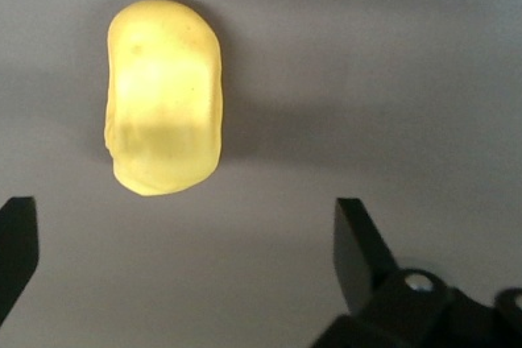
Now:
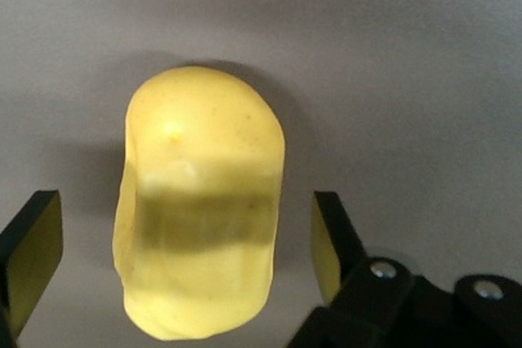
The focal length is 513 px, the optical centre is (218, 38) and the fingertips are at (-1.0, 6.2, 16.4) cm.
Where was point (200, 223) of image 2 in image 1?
[159, 105]
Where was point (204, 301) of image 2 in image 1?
[167, 158]
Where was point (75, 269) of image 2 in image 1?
[75, 164]
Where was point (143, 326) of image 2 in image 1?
[127, 184]
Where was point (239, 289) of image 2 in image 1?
[191, 149]
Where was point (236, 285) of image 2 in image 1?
[189, 146]
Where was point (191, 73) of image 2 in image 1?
[150, 2]
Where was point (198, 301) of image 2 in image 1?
[162, 159]
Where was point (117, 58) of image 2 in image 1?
[100, 2]
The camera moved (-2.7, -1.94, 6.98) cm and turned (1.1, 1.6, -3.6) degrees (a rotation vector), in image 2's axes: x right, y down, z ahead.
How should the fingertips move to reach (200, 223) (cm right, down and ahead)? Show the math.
In image 1: (159, 105)
Lens distortion: small
Corrected for the turn = (159, 105) rotated by (-1.1, -1.6, 3.6) degrees = (140, 111)
Shift in y = 111 - 223 = -112 px
Pixels from centre = 111 - 38 = 73 px
Depth = (focal length * move down - pixels from centre * move ahead) / shift = (513 * (-1.94) - 73 * 6.98) / (-112) = (-995.22 - 509.54) / (-112) = -1504.76 / (-112) = 13.4 cm
Right of the camera = (x - centre x) * depth / focal length = (200 - 218) * 13.4 / 513 = -0.5 cm
Down from the camera = (y - centre y) * depth / focal length = (223 - 38) * 13.4 / 513 = 4.8 cm
Offset = (right, down, depth) - fingertips = (-0.5, 4.8, 13.4) - (-1.0, 6.2, 16.4) = (0.5, -1.4, -3.0) cm
Would the fingertips close on that exact spot? maybe
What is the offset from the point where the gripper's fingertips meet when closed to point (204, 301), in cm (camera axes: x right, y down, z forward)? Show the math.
In image 1: (167, 158)
Lens distortion: small
Corrected for the turn = (167, 158) rotated by (-1.1, -1.6, 3.6) degrees = (144, 165)
Shift in y = 165 - 301 = -136 px
Pixels from centre = 165 - 38 = 127 px
Depth = (focal length * move down - pixels from centre * move ahead) / shift = (513 * (-1.94) - 127 * 6.98) / (-136) = (-995.22 - 886.46) / (-136) = -1881.68 / (-136) = 13.8 cm
Right of the camera = (x - centre x) * depth / focal length = (204 - 218) * 13.8 / 513 = -0.4 cm
Down from the camera = (y - centre y) * depth / focal length = (301 - 38) * 13.8 / 513 = 7.1 cm
Offset = (right, down, depth) - fingertips = (-0.4, 7.1, 13.8) - (-1.0, 6.2, 16.4) = (0.6, 0.9, -2.6) cm
Would the fingertips close on that exact spot? maybe
